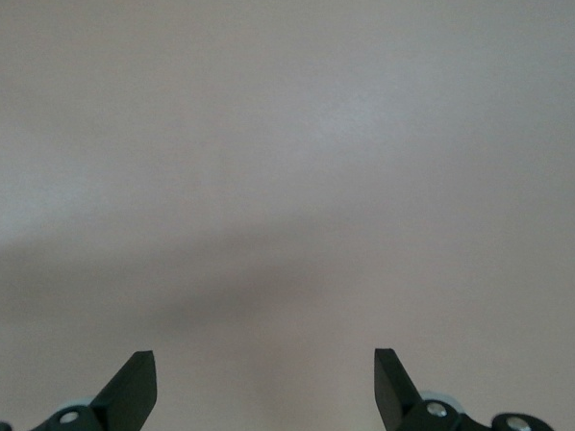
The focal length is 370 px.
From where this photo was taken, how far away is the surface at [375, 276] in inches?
23.5 in
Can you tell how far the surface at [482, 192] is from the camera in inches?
22.4 in
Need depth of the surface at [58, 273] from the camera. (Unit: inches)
24.8 in
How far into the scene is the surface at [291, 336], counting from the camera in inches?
24.5 in
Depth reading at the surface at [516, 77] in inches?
21.3 in
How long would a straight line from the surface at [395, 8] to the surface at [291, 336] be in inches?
20.9 in
